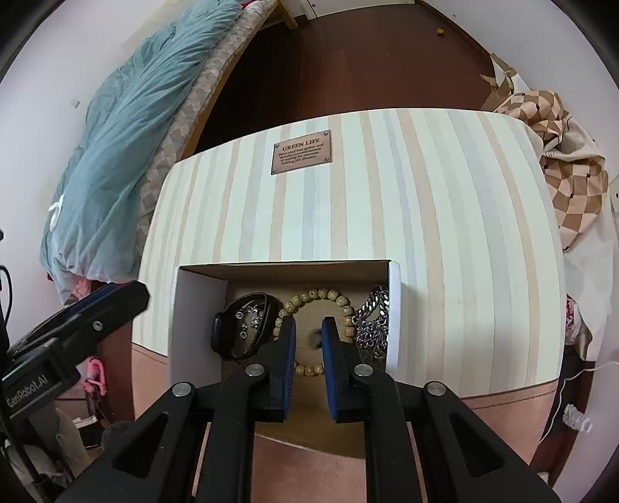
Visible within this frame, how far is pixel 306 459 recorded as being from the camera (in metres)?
0.174

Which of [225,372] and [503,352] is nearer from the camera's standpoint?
[503,352]

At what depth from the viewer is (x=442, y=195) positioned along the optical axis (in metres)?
0.184

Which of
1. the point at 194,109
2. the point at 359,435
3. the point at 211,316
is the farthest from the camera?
the point at 194,109

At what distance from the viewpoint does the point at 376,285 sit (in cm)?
18.7

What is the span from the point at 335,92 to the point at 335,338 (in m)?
1.098

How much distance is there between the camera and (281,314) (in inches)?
8.20

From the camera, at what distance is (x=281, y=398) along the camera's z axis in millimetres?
68

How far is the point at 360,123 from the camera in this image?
0.233 meters

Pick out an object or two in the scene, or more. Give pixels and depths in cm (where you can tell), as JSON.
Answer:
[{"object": "black band", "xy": [231, 329]}, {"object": "brown plaque", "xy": [302, 153], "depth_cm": 25.3}, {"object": "striped tabletop", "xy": [425, 213], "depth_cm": 18.8}, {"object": "white cardboard box", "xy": [197, 321], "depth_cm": 20.3}, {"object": "wooden bead bracelet", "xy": [325, 293]}, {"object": "silver link chain", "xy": [373, 321]}]

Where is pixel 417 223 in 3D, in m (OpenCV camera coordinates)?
(0.094, -0.034, 0.189)

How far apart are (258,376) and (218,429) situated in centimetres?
2.8

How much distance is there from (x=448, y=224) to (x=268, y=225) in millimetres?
176

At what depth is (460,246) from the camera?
170 mm

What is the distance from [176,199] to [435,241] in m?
0.362

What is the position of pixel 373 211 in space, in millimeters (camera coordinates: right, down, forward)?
(59, -47, 207)

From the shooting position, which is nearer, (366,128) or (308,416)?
(308,416)

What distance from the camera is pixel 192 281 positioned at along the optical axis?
0.661 feet
